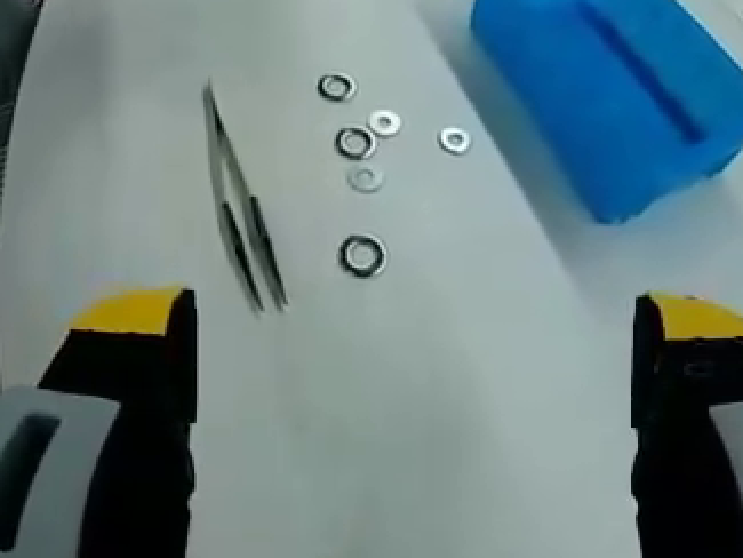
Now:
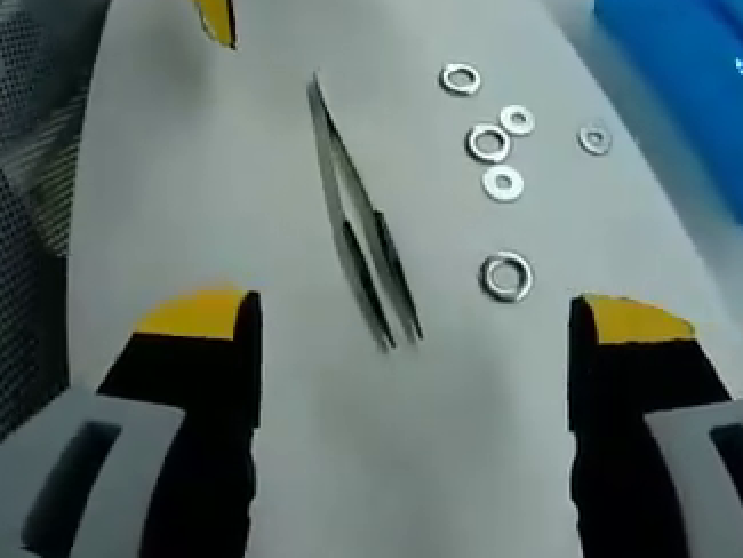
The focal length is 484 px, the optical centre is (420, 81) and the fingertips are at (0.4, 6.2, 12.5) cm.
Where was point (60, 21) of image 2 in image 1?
out of view
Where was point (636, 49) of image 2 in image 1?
[506, 61]
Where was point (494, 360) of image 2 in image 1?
[351, 327]
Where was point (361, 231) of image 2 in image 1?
[239, 212]
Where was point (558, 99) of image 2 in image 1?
[425, 105]
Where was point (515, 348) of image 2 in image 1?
[370, 318]
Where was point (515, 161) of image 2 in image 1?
[379, 157]
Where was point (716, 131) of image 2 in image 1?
[571, 134]
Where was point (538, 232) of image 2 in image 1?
[395, 218]
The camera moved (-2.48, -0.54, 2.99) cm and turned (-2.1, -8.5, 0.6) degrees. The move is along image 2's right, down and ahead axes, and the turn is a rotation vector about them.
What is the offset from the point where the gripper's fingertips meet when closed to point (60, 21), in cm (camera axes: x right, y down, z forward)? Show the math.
In image 1: out of view, so can't triangulate
Depth ~ 23.0 cm
Right of the camera ~ -21.6 cm
Down from the camera ~ -3.6 cm
From the fingertips = (right, down, depth) - fingertips = (-21.6, -3.6, 23.0) - (0.4, 6.2, 12.5) = (-22.0, -9.8, 10.5) cm
Between the fingers? no
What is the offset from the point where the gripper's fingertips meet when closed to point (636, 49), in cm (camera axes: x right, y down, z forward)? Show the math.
In image 1: (506, 61)
Lens distortion: too large to triangulate
Depth ~ 23.5 cm
Right of the camera ~ 11.3 cm
Down from the camera ~ -1.7 cm
From the fingertips = (right, down, depth) - fingertips = (11.3, -1.7, 23.5) - (0.4, 6.2, 12.5) = (10.9, -7.9, 11.0) cm
Between the fingers? no
